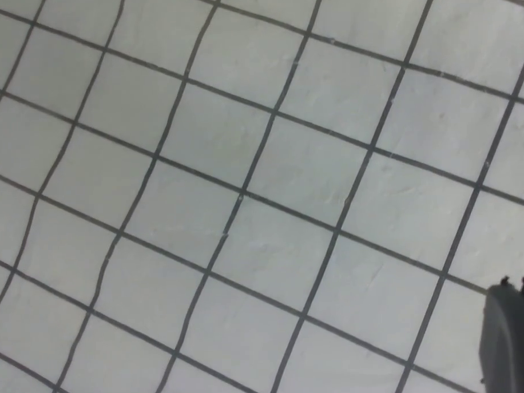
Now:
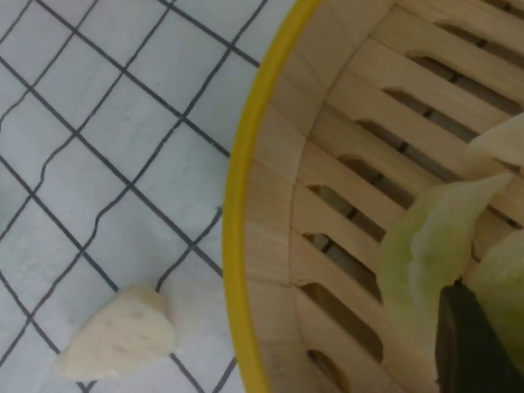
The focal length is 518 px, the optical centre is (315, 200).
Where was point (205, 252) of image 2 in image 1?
out of view
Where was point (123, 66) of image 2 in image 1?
out of view
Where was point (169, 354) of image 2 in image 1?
out of view
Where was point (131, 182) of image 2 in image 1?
out of view
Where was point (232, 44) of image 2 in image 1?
out of view
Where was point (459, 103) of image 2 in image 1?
out of view
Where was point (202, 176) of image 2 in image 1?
out of view
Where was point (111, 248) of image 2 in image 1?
out of view
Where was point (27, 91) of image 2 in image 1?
out of view
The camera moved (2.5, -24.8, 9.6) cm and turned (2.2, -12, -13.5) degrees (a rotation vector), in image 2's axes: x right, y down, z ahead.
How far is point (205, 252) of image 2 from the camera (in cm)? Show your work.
Match in image 1: out of view, so can't triangulate
Depth: about 21.7 cm
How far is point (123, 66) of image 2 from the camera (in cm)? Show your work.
Match in image 1: out of view, so can't triangulate
Depth: about 26.3 cm
